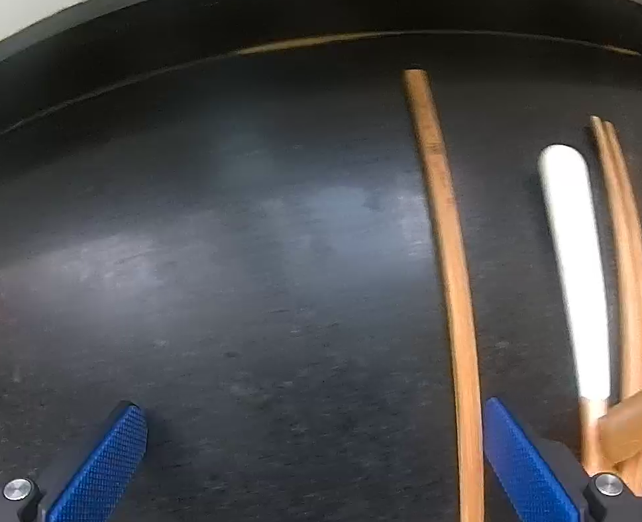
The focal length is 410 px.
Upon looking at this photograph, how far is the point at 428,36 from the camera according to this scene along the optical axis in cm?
14.6

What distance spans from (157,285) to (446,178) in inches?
3.65

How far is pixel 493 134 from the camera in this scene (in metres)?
0.13

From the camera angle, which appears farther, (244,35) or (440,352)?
(244,35)

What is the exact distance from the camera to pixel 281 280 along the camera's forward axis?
0.362 ft

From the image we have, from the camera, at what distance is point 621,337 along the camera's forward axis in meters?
0.11

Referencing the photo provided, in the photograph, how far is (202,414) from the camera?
0.10 m

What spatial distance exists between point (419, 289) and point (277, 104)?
3.02 inches

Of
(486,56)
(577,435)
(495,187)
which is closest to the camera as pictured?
(577,435)

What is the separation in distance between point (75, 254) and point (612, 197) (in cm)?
18.9

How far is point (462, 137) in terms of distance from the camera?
12.8 cm

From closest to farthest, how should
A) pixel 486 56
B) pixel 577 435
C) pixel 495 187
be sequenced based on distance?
pixel 577 435 → pixel 495 187 → pixel 486 56

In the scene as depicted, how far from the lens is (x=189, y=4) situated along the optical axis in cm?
12.3

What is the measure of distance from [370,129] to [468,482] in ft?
0.36

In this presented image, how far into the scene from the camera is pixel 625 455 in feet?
0.29

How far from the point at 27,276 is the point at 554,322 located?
169mm

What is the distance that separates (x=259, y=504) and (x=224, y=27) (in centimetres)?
16.3

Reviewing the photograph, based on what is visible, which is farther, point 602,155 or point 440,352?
point 602,155

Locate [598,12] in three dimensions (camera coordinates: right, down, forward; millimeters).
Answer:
(141, -128, 141)

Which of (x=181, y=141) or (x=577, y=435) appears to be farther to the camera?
(x=181, y=141)

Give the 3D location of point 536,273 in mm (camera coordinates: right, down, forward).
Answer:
(67, 3, 113)

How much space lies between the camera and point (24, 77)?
0.12 meters

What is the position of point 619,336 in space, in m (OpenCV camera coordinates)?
(0.101, 0.023, 0.108)
